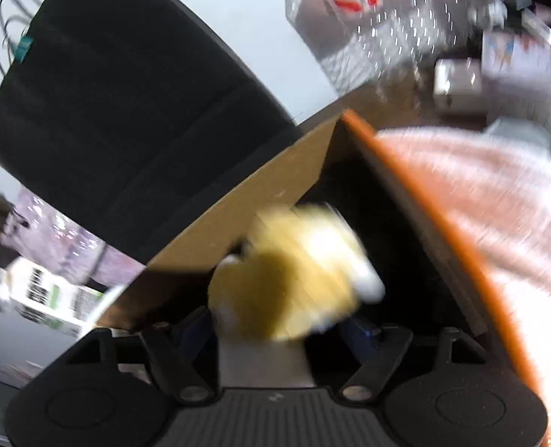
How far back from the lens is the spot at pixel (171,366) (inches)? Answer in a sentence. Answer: The camera sees the spot at pixel (171,366) at a depth of 2.5 in.
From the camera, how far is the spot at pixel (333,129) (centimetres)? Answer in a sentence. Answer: Measured from the camera, the spot at pixel (333,129) is 16.9 cm away.
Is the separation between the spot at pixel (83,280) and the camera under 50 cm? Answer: Yes.
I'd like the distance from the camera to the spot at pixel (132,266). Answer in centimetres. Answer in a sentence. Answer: The spot at pixel (132,266) sits 36.6 cm from the camera.
